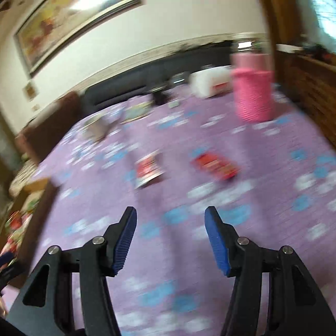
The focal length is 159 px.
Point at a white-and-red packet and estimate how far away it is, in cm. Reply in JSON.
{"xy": [149, 169], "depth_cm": 25.4}
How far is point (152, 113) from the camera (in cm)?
45.4
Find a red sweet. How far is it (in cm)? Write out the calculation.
Position in the image: (214, 165)
Opposite edges: (211, 174), (221, 156)
Span in pixels = √((221 - 211)² + (174 - 156)²) = 21 px
Real span ≈ 3.0 cm
Depth = focal length · real span / span in pixels = 159 · 3.0 / 21 = 22.7 cm
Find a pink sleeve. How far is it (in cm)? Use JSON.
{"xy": [253, 90], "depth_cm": 23.3}
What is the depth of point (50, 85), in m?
1.50
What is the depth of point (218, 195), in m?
0.19
